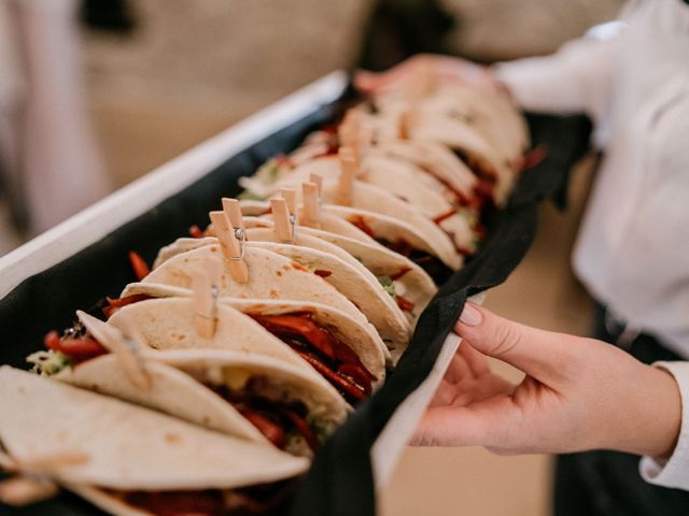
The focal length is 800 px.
distance between the flour tortilla seen at 202,398 and the wooden clothespin seen at 121,345	4.5 centimeters.
the flour tortilla seen at 202,398 z-depth	37.0 centimeters.
depth of the wooden clothespin seen at 121,345	36.7 centimeters.
range to the point at 134,205	55.4 centimeters.
true distance the point at 134,205 to the point at 581,419	32.5 centimeters.
viewer distance to the point at 581,419	44.9 centimeters.
depth of the point at 33,440	36.8 centimeters.
the point at 233,278 camera depth	44.1 centimeters.
